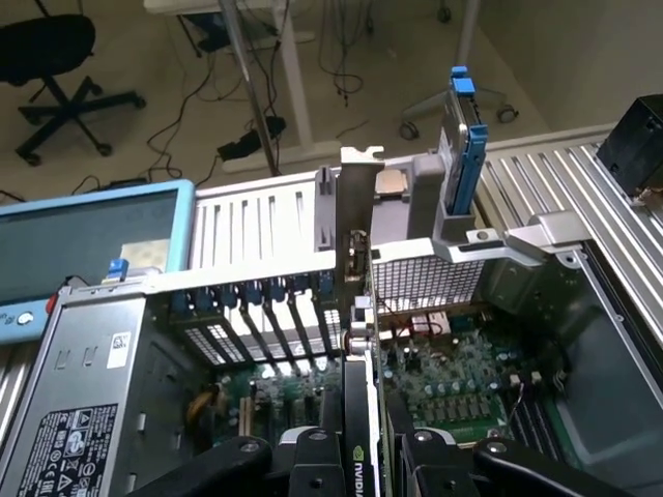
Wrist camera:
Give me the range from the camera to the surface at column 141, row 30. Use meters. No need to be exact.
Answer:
2.88 m
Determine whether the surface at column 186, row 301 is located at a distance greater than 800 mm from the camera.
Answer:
no
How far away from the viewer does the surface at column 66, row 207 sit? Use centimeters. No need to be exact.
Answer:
58 cm
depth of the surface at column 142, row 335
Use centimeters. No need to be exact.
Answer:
30 cm
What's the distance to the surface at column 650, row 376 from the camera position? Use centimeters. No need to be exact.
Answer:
24 cm
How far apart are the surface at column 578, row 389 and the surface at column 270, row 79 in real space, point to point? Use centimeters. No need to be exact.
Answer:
235 cm
